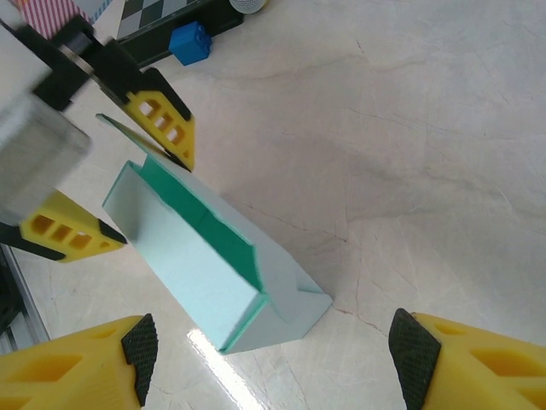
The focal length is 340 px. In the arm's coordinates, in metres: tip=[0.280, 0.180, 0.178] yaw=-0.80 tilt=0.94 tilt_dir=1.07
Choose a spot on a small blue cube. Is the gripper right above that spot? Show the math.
Small blue cube: pixel (188, 41)
Going straight down, the gripper lands at: (364, 346)
Gap right in the image ≈ -0.163 m
Gap up in the image ≈ 0.343 m
Image right, in the arm's axes = (cos(yaw), sin(yaw)) = (cos(-0.80), sin(-0.80)) = (0.697, -0.717)
Image up, in the arm's axes = (-sin(yaw), cos(yaw)) = (0.717, 0.697)
Move = gap right * image right + gap up * image up = -0.163 * (0.697, -0.717) + 0.343 * (0.717, 0.697) = (0.132, 0.356) m
New position = tip + move = (0.280, 0.180) + (0.132, 0.356) = (0.412, 0.536) m
Distance to move = sqrt(0.132^2 + 0.356^2) = 0.380 m
Lined up (within 0.02 m)? 0.380 >= 0.02, so no
